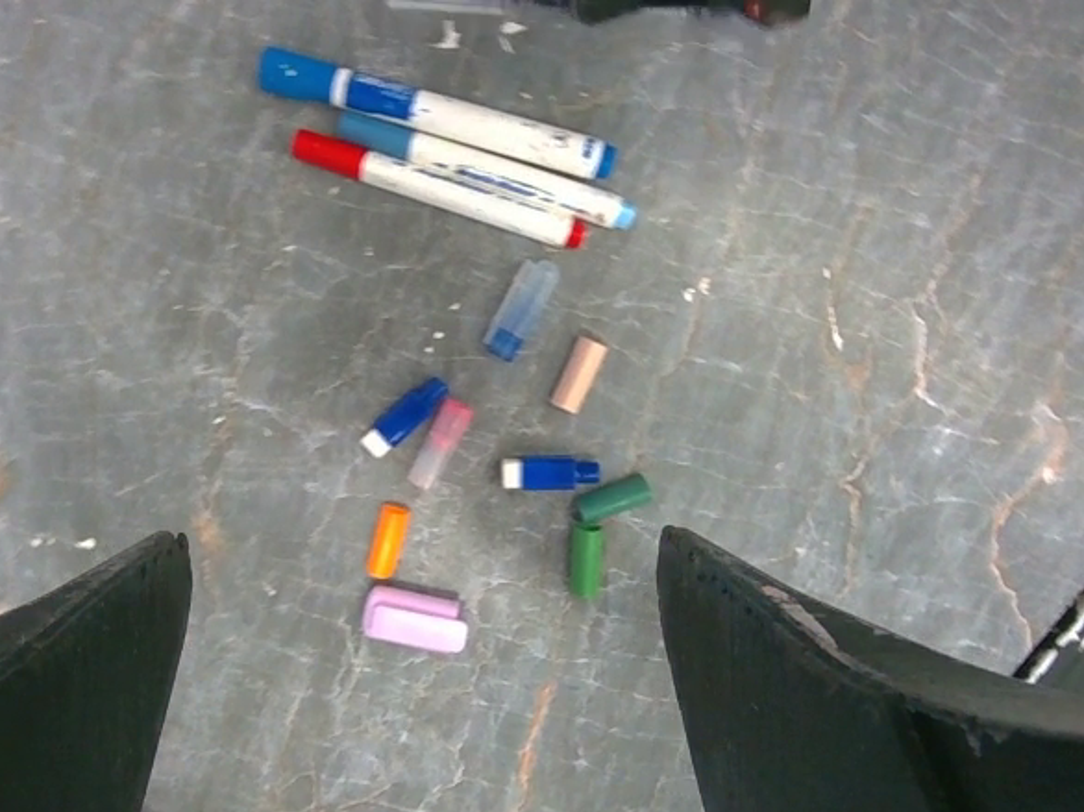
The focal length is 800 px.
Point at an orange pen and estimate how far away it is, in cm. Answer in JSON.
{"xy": [387, 541], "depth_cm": 34.2}
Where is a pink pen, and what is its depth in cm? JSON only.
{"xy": [454, 417], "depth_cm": 33.3}
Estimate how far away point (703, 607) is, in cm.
12.2
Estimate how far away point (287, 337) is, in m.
0.340
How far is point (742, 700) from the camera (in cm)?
10.7
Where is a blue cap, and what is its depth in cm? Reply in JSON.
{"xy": [295, 74], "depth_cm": 30.9}
